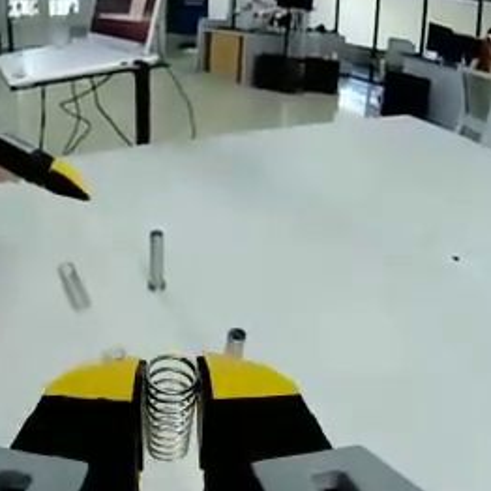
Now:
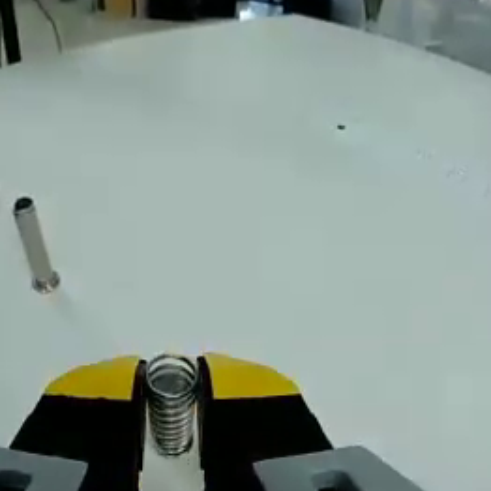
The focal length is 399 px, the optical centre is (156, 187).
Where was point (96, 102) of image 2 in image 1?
[244, 207]
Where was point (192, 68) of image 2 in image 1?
[324, 178]
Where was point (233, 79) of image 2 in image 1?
[362, 196]
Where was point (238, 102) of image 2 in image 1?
[370, 224]
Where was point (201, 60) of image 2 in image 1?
[331, 169]
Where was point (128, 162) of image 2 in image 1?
[283, 280]
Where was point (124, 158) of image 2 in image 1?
[279, 276]
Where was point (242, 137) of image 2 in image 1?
[376, 265]
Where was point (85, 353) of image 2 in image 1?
hidden
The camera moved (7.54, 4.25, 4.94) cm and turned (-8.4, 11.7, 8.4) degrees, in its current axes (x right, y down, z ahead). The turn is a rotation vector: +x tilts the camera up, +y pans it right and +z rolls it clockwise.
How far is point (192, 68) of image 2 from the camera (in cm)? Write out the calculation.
Match in image 1: (324, 178)
Lens distortion: too large to triangulate
Estimated depth ≈ 55.3 cm
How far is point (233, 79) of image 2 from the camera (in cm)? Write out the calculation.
Match in image 1: (362, 196)
Lens distortion: too large to triangulate
Estimated depth ≈ 51.0 cm
